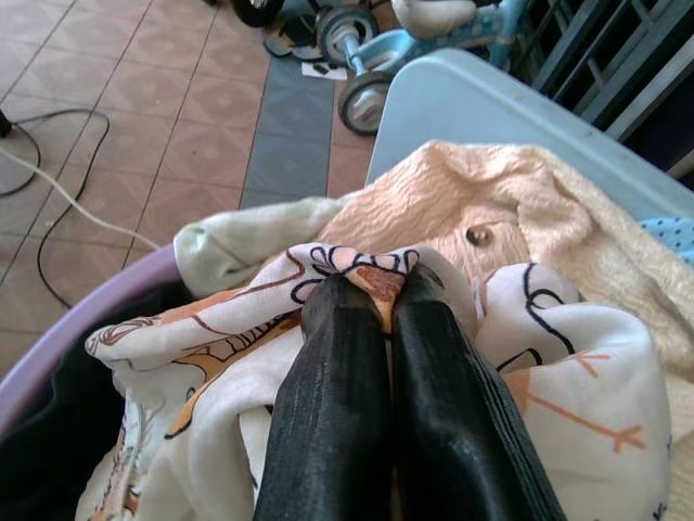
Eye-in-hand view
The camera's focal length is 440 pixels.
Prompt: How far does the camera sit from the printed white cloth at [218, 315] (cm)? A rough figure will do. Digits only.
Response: 12

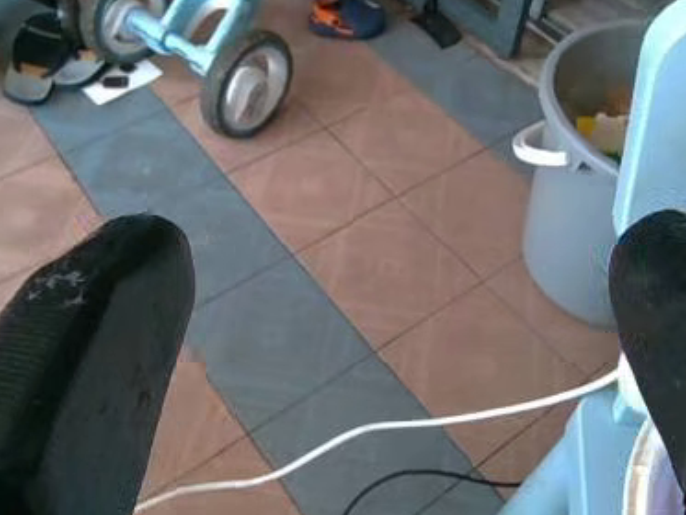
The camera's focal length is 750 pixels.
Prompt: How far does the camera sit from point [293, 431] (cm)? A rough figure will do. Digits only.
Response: 92

